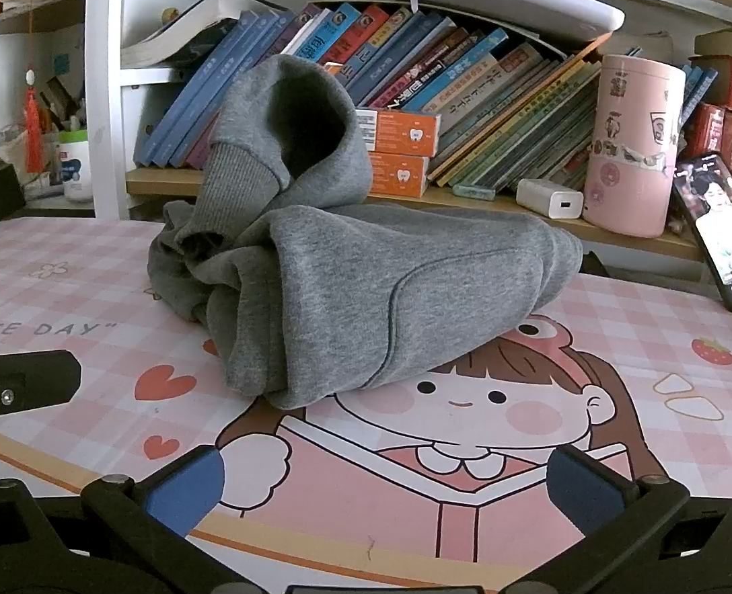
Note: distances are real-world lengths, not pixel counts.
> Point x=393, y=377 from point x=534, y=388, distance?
Somewhere around 0.083 m.
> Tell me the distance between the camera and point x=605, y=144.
Depth: 0.401 m.
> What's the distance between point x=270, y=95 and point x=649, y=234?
Roughly 0.347 m.
